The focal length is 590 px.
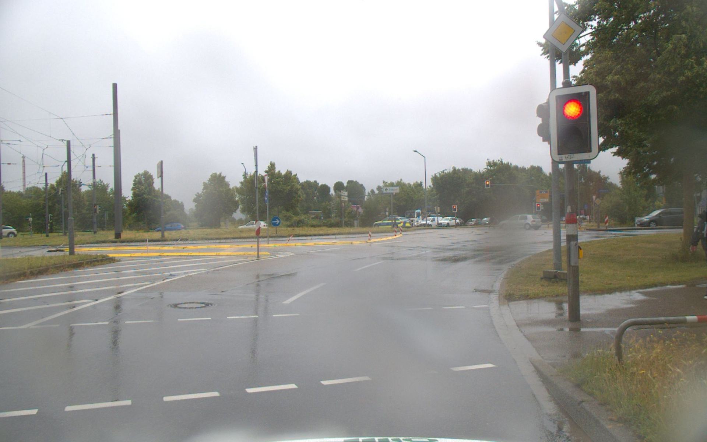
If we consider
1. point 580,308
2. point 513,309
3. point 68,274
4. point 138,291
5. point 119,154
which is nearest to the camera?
point 580,308

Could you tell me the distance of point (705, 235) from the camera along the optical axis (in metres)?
9.98

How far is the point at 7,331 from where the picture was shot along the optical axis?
7778 mm

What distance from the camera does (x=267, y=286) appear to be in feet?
67.8

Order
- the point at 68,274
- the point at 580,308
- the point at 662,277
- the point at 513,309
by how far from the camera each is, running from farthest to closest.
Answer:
the point at 68,274, the point at 662,277, the point at 513,309, the point at 580,308

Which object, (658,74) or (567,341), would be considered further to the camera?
(658,74)

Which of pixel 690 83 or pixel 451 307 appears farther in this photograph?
pixel 690 83

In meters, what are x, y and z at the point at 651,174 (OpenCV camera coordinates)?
(12.12, -1.70, 24.61)

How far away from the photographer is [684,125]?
1614 centimetres

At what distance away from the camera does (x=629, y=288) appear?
38.6 ft

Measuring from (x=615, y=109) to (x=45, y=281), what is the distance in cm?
1511

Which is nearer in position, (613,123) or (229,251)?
(613,123)

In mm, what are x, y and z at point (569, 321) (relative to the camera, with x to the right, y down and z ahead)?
(2979, 1403, 8443)

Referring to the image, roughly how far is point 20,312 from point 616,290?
417 inches

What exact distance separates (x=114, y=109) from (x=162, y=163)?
5411mm

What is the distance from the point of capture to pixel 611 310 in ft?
30.5

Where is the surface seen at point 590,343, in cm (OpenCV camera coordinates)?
(276, 143, 709)

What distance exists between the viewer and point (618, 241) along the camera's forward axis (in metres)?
26.5

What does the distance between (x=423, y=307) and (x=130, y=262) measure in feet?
39.9

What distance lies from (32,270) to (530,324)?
11.8 metres

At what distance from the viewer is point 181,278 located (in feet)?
46.1

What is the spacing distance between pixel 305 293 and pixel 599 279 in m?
6.31

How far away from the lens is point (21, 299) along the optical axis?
34.9ft
